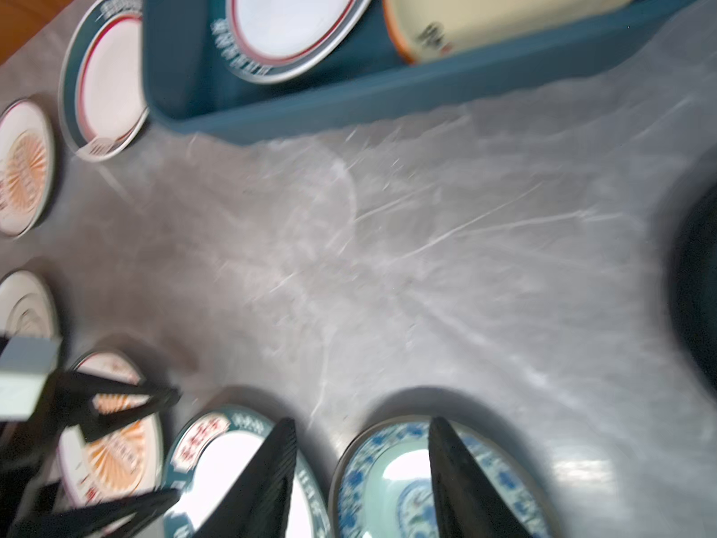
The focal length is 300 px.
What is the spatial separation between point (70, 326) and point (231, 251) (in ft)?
0.917

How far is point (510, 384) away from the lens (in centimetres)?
19.6

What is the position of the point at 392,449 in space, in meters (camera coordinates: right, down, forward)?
(0.025, 0.123, 0.223)

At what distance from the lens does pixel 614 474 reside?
0.575ft

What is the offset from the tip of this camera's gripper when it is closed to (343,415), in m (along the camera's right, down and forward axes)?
(-0.011, 0.060, 0.146)

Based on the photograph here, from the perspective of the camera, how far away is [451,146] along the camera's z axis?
0.212 meters

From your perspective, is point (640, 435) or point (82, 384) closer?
point (640, 435)

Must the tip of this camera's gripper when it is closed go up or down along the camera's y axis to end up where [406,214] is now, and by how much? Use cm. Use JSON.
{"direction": "up", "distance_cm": 8.6}

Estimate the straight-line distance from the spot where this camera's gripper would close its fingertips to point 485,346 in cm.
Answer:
13.6

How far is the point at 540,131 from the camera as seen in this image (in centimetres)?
19.1

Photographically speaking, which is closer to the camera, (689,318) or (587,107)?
(689,318)

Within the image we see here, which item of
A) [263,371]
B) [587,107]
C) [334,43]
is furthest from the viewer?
[263,371]

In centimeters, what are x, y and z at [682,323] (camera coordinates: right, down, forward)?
(16.9, 2.6, 15.7)

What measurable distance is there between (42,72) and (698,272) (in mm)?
749

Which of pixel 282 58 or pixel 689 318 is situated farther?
pixel 282 58

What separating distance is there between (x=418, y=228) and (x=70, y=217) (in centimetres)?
46.2

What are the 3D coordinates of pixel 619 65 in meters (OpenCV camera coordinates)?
(0.155, -0.113, 0.175)

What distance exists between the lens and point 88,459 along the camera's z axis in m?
0.357

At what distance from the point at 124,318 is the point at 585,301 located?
1.438 feet

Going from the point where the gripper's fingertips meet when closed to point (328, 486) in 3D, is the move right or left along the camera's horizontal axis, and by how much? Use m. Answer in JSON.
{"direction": "left", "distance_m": 0.024}

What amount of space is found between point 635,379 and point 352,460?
0.608 ft

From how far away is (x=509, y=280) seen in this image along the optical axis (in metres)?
0.197

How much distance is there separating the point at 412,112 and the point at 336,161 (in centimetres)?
6.9

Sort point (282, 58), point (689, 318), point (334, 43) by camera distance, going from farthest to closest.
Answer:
1. point (282, 58)
2. point (334, 43)
3. point (689, 318)

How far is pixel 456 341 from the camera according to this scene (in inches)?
8.25

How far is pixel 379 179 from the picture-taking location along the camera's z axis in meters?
0.232

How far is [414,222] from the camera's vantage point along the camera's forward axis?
8.72 inches
